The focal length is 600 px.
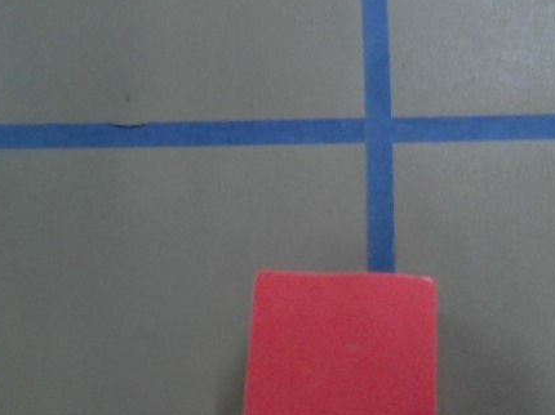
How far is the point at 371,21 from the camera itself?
235mm

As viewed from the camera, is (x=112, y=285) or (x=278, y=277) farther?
(x=112, y=285)

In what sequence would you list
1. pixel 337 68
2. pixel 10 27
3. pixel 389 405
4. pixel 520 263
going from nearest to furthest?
pixel 389 405 → pixel 520 263 → pixel 337 68 → pixel 10 27

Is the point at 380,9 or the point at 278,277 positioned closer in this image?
the point at 278,277

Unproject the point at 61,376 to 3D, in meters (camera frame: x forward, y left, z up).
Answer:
(0.216, 0.077, -0.061)

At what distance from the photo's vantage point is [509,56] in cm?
22.4

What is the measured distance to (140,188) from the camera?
230 millimetres

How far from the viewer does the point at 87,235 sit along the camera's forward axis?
0.749 ft

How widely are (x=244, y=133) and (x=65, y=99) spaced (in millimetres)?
74

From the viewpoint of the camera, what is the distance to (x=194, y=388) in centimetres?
20.9

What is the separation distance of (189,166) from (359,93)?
0.07 metres

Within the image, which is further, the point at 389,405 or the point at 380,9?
the point at 380,9

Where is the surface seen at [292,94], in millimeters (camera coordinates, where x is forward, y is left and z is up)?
(232, -6, 43)

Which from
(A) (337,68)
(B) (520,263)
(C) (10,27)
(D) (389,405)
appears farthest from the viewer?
(C) (10,27)

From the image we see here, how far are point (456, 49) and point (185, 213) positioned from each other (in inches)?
4.76

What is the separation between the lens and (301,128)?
0.747ft

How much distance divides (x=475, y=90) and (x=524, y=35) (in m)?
0.03

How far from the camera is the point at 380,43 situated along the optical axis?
23.2 centimetres

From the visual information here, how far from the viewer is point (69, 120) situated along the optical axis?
9.47 inches

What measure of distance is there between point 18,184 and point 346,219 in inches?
5.00

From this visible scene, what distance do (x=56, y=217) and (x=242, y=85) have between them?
0.09 meters

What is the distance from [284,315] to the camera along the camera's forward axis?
16.2 centimetres

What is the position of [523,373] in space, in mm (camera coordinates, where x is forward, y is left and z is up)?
(196, -84, -57)
